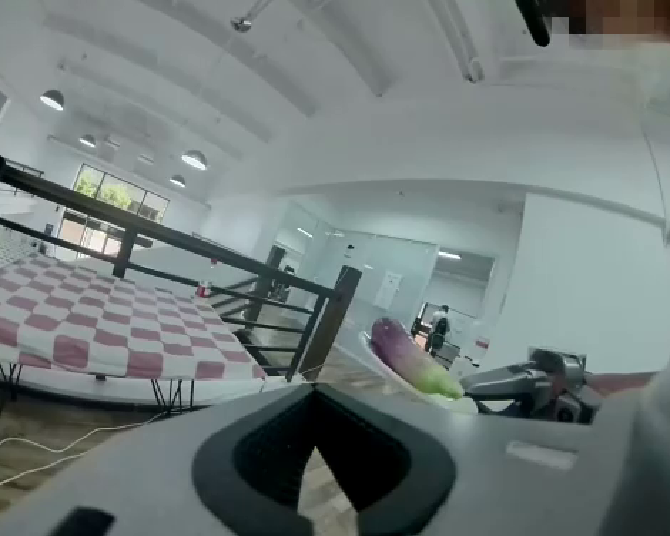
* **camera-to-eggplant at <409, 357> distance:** 0.7 ft.
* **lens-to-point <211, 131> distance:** 13.9 ft.
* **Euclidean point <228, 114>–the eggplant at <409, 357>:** 17.2 ft.
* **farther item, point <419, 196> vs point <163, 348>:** Point <419, 196>.
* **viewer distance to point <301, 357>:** 6.2 ft.
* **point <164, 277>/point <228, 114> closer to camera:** Point <164, 277>.
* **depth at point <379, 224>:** 15.5 ft.
